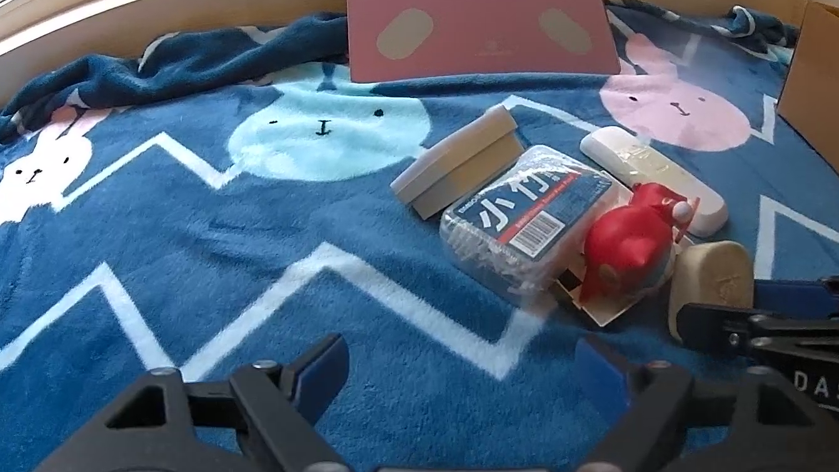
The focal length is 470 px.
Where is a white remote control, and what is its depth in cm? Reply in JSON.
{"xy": [634, 163], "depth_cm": 29.2}
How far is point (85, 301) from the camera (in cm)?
20.7
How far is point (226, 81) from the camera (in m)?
0.390
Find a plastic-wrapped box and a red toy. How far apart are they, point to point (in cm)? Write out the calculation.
Plastic-wrapped box: at (512, 234), depth ≈ 20.7 cm
Red toy: at (631, 247), depth ≈ 19.7 cm
Difference in the image plane ≈ 5.2 cm
Depth difference = 20.7 - 19.7 = 1.0 cm
Straight-line distance = √(difference in the image plane² + depth difference²) = √(5.2² + 1.0²) = 5.3 cm
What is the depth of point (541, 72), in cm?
39.7
